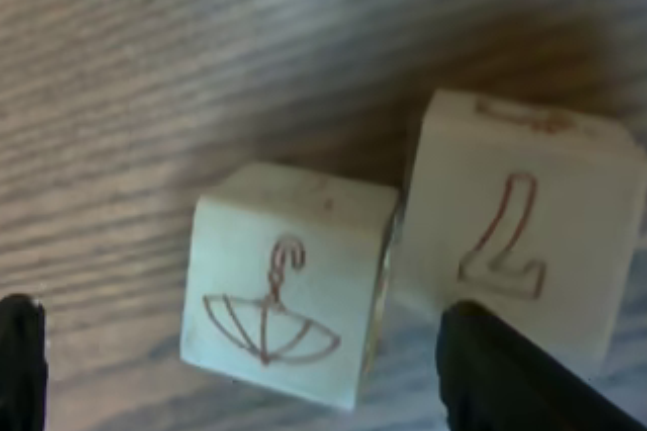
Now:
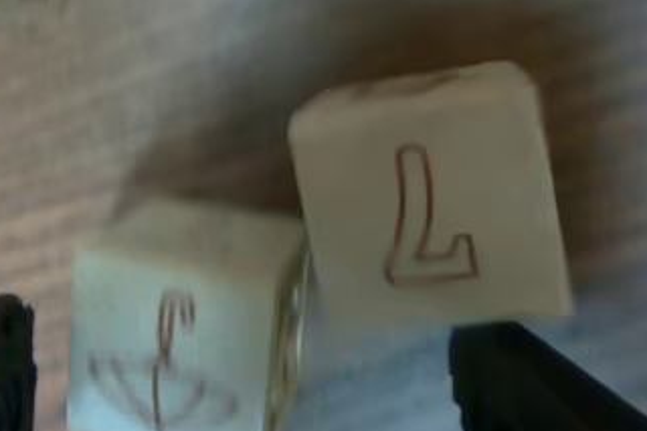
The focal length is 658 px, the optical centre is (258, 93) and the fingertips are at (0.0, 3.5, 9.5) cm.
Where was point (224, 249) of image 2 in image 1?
[327, 208]
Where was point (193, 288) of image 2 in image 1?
[302, 237]
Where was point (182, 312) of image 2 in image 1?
[293, 257]
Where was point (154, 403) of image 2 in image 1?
[261, 338]
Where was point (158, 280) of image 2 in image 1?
[270, 228]
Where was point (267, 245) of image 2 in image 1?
[368, 207]
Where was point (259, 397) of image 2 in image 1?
[359, 337]
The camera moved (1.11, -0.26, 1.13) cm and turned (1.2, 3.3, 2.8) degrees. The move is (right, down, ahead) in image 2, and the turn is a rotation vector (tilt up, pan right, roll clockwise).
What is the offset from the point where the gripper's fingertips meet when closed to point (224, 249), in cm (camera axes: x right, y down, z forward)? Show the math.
Same point in image 1: (327, 208)
Lens distortion: small
Corrected for the turn = (327, 208) rotated by (-1.2, -3.3, -2.8) degrees = (295, 219)
Shift in x = 295 - 224 = 71 px
Pixels from centre = 295 - 258 = 37 px
Depth = (focal length × move right - pixels from centre × move ahead) / shift = (658 × 1.11 - 37 × 1.13) / 71 = (730.38 - 41.81) / 71 = 688.57 / 71 = 9.7 cm
Right of the camera = (x - centre x) × depth / focal length = (224 - 258) × 9.7 / 658 = -0.5 cm
Down from the camera = (y - centre y) × depth / focal length = (249 - 93) × 9.7 / 658 = 2.3 cm
From the fingertips = (right, down, depth) - fingertips = (-0.5, 2.3, 9.7) - (0.0, 3.5, 9.5) = (-0.5, -1.2, 0.2) cm
Between the fingers? maybe
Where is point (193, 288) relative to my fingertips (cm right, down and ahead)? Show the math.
Same point in image 1: (302, 237)
Lens distortion: small
Corrected for the turn = (302, 237) rotated by (-1.2, -3.3, -2.8) degrees = (271, 250)
Shift in x = 271 - 193 = 78 px
Pixels from centre = 271 - 258 = 13 px
Depth = (focal length × move right - pixels from centre × move ahead) / shift = (658 × 1.11 - 13 × 1.13) / 78 = (730.38 - 14.69) / 78 = 715.69 / 78 = 9.2 cm
Right of the camera = (x - centre x) × depth / focal length = (193 - 258) × 9.2 / 658 = -0.9 cm
Down from the camera = (y - centre y) × depth / focal length = (288 - 93) × 9.2 / 658 = 2.7 cm
From the fingertips = (right, down, depth) - fingertips = (-0.9, 2.7, 9.2) - (0.0, 3.5, 9.5) = (-0.9, -0.8, -0.3) cm
Between the fingers? yes
